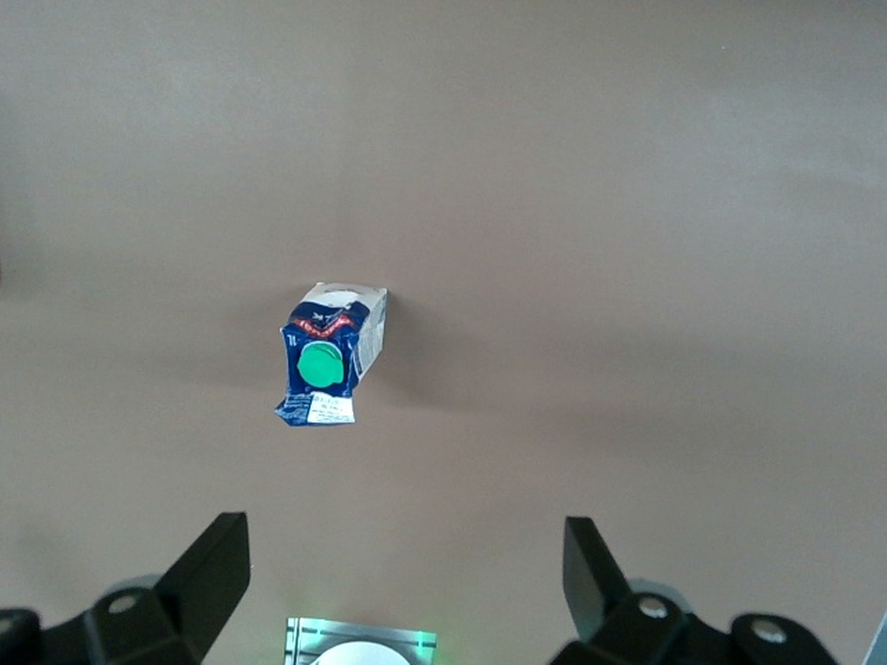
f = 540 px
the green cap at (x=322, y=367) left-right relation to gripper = Left
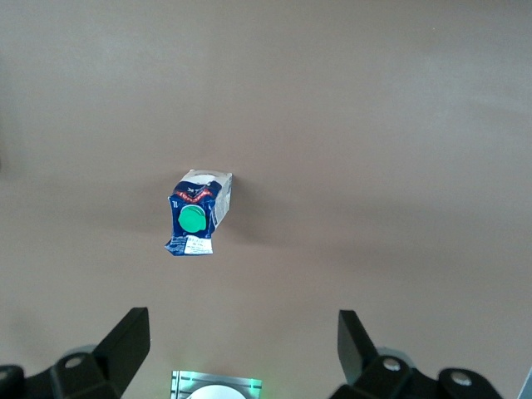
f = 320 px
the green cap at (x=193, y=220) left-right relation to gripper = Left
